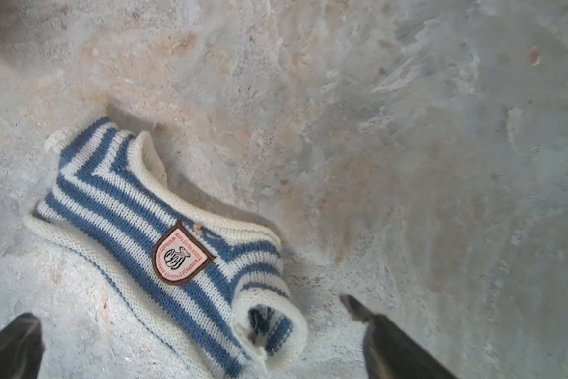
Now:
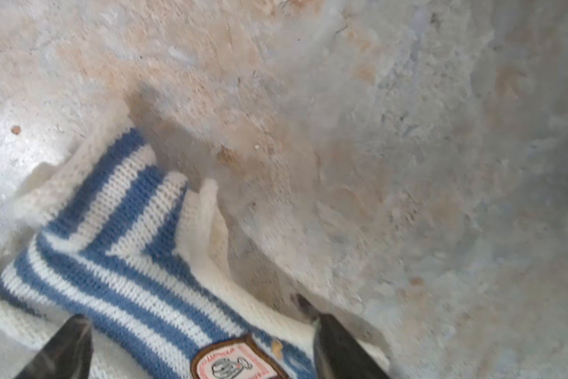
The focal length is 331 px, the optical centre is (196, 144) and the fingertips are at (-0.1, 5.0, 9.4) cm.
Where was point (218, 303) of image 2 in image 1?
[159, 203]
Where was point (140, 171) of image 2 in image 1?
[107, 129]
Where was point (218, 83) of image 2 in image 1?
[150, 91]
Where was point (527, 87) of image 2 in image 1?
[308, 60]
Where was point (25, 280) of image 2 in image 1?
[49, 205]
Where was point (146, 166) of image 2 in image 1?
[111, 127]
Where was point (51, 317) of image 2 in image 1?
[63, 226]
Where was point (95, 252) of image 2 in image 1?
[86, 174]
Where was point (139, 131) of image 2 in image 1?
[110, 118]
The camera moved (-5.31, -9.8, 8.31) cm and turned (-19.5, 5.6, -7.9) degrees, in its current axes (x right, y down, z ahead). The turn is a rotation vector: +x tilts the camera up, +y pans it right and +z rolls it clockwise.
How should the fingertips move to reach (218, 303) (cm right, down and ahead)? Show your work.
Match in image 1: (159, 203)
Lens distortion: small
With the camera's turn undone = (159, 203) rotated by (19.5, -5.6, 7.9) degrees = (125, 81)
Parallax in y = 81 - 303 = -222 px
Pixels from centre = 81 - 144 = -63 px
Depth = (focal length * move down - pixels from centre * move ahead) / parallax = (331 * (-9.8) - (-63) * 8.31) / (-222) = (-3243.8 - (-523.53)) / (-222) = -2720.27 / (-222) = 12.3 cm
Right of the camera: about 0.8 cm
Down from the camera: about 5.5 cm
Offset = (right, down, depth) - fingertips = (0.8, 5.5, 12.3) - (-0.1, 5.0, 9.4) = (0.9, 0.5, 2.9) cm
Between the fingers? no
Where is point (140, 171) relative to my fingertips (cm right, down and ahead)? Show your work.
Match in image 1: (107, 129)
Lens distortion: small
With the camera's turn undone = (107, 129) rotated by (19.5, -5.6, 7.9) degrees = (73, -9)
Parallax in y = -9 - 171 = -180 px
Pixels from centre = -9 - 144 = -153 px
Depth = (focal length * move down - pixels from centre * move ahead) / parallax = (331 * (-9.8) - (-153) * 8.31) / (-180) = (-3243.8 - (-1271.43)) / (-180) = -1972.37 / (-180) = 11.0 cm
Right of the camera = (x - centre x) * depth / focal length = (140 - 196) * 11.0 / 331 = -1.9 cm
Down from the camera = (y - centre y) * depth / focal length = (171 - 144) * 11.0 / 331 = 0.9 cm
Offset = (right, down, depth) - fingertips = (-1.9, 0.9, 11.0) - (-0.1, 5.0, 9.4) = (-1.8, -4.1, 1.6) cm
Between the fingers? no
